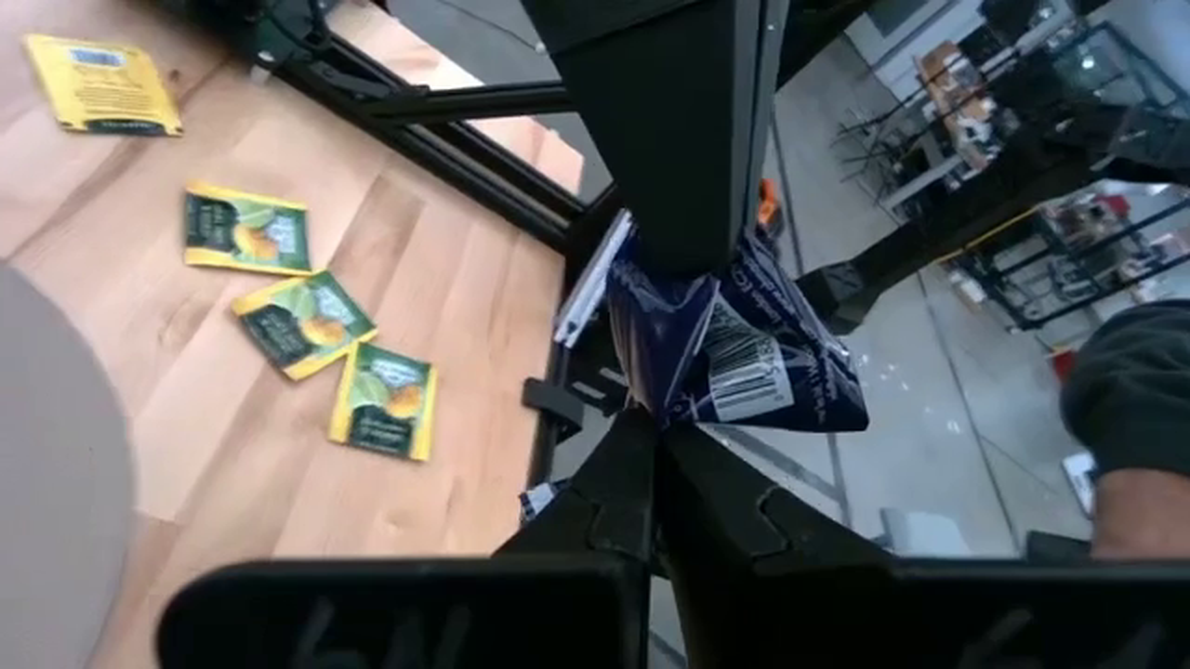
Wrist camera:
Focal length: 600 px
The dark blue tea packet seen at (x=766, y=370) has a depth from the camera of 0.10m.
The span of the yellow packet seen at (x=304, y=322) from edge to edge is 0.07m.
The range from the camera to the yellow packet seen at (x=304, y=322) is 0.40m.
